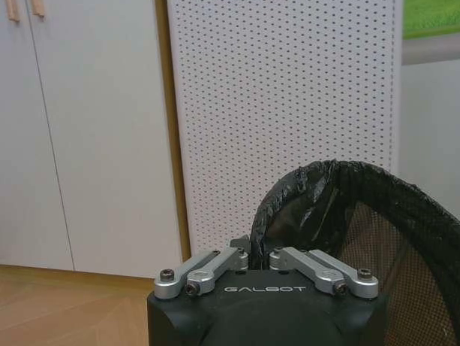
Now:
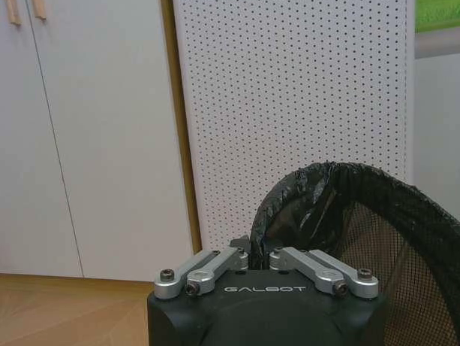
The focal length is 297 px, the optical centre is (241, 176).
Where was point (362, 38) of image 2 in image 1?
[349, 43]
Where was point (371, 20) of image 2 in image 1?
[359, 25]
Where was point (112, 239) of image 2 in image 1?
[103, 234]
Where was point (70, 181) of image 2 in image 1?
[63, 176]
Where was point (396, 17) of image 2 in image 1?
[383, 23]
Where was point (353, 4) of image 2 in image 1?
[341, 9]
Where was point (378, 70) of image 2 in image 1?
[365, 75]
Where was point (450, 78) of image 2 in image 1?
[445, 85]
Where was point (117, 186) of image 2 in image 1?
[109, 182]
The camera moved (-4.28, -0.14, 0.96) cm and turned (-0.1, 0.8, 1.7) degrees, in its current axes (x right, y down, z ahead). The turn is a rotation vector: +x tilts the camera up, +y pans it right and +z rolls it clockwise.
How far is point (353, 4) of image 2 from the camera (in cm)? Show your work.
Same point in image 1: (341, 9)
Lens distortion: small
Without the rotation = (341, 9) rotated by (0.1, -0.8, -1.7) degrees = (332, 6)
Disparity in x = 332 - 353 = -21 px
Pixels from centre = 332 - 241 = 91 px
Depth = (focal length * move right - pixels from centre * move ahead) / disparity = (297 * (-4.28) - 91 * 0.96) / (-21) = (-1271.16 - 87.36) / (-21) = -1358.52 / (-21) = 64.7 cm
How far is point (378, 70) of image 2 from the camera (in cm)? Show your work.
Same point in image 1: (365, 75)
Lens distortion: small
Without the rotation = (365, 75) rotated by (0.1, -0.8, -1.7) degrees = (357, 71)
Disparity in x = 357 - 378 = -21 px
Pixels from centre = 357 - 241 = 116 px
Depth = (focal length * move right - pixels from centre * move ahead) / disparity = (297 * (-4.28) - 116 * 0.96) / (-21) = (-1271.16 - 111.36) / (-21) = -1382.52 / (-21) = 65.8 cm
